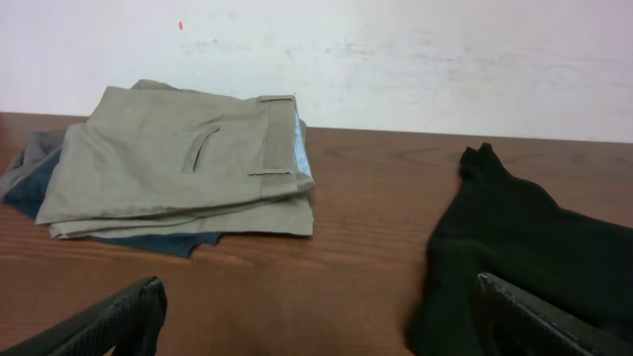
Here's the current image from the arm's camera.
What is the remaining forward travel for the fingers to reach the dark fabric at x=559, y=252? 0.215 m.
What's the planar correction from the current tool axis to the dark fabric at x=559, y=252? Right 0.271 m, down 0.160 m.
